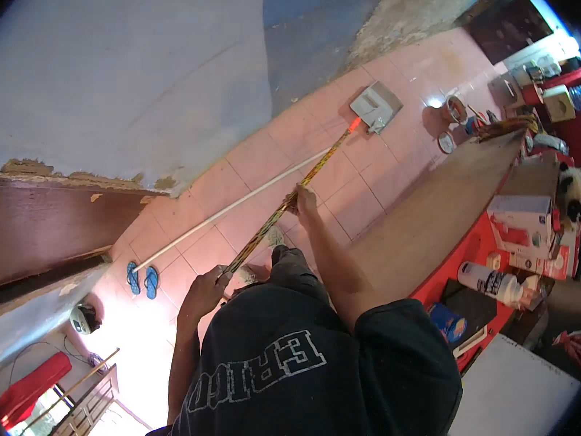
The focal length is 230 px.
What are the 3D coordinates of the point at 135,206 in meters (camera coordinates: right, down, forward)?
(-0.930, -0.073, 1.116)

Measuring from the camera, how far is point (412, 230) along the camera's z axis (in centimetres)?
94.2

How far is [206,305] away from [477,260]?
2.816 ft

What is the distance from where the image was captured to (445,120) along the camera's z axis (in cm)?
136.6

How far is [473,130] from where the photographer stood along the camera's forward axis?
124.9 centimetres

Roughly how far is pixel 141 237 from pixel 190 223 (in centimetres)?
37.9

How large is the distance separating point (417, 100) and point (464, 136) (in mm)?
569

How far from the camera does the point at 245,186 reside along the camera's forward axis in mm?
1272

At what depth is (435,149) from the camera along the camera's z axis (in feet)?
4.55

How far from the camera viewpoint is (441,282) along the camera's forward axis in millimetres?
560

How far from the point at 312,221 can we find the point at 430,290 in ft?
1.40

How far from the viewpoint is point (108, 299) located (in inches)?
46.01

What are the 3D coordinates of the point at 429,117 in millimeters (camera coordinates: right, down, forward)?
(1051, -751, 1323)

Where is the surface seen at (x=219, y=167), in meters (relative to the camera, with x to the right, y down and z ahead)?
(-0.419, -0.301, 1.254)

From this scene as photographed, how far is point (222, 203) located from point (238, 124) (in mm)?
480

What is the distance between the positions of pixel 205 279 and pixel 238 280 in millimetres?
840

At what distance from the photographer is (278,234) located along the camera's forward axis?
4.223ft

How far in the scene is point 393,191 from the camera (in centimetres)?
137.1
